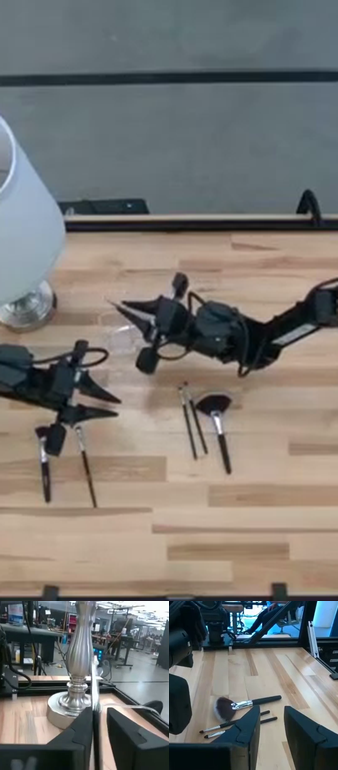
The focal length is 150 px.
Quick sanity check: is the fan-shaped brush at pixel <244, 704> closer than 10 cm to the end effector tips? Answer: no
